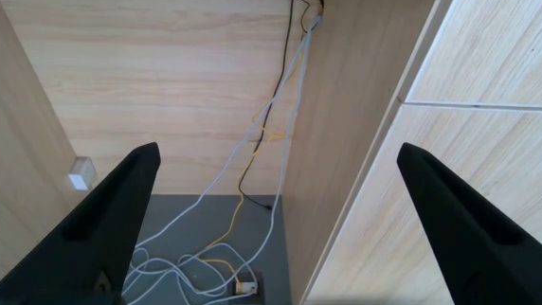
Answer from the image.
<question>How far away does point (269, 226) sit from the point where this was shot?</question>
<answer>1152 mm</answer>
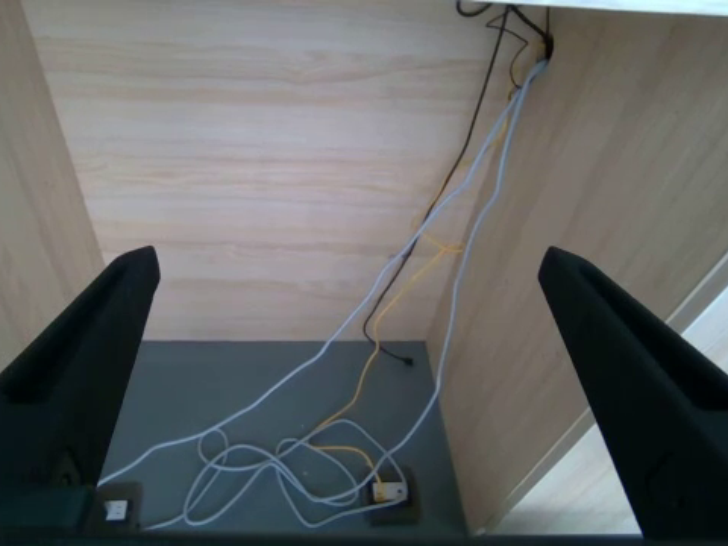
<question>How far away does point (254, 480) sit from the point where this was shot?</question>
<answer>1002 mm</answer>
